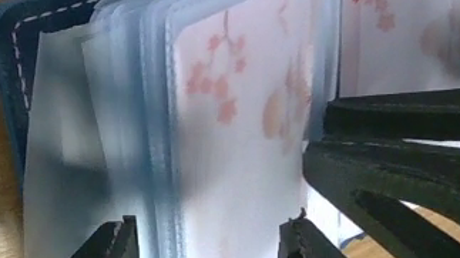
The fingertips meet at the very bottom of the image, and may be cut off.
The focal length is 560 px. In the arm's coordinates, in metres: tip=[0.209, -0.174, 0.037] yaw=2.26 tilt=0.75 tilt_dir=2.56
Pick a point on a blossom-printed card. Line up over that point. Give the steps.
Blossom-printed card: at (244, 62)
Spot straight below the gripper: (171, 231)
Error right in the picture ~ 0.021 m
Error up in the picture ~ 0.028 m
Picture right, in the arm's axes = (cos(yaw), sin(yaw)) = (cos(2.26), sin(2.26)) = (-0.636, 0.772)
Picture up, in the arm's axes = (-sin(yaw), cos(yaw)) = (-0.772, -0.636)
Move = error right * picture right + error up * picture up = 0.021 * (-0.636, 0.772) + 0.028 * (-0.772, -0.636) = (-0.035, -0.002) m
New position = tip + move = (0.209, -0.174) + (-0.035, -0.002) = (0.174, -0.176) m
Distance to move = sqrt((-0.035)**2 + (-0.002)**2) = 0.035 m
Lined up before the move (within 0.02 m)? 0.035 >= 0.02, so no
